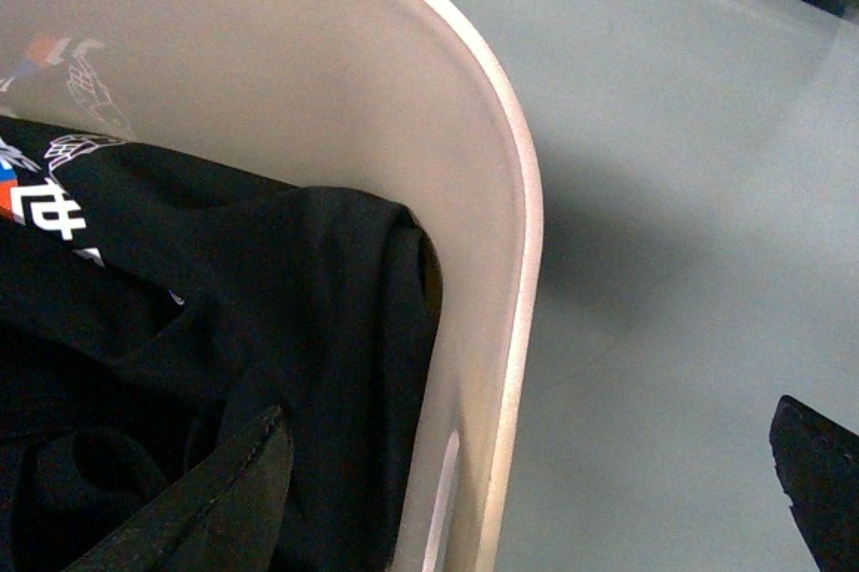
quick check: the black garment @ x=294, y=294 left or right of the tool tip
=> Pretty sure it's left.
how much further forward from the fingertips to the black garment @ x=294, y=294
=> Roughly 4.4 inches ahead of the tips.
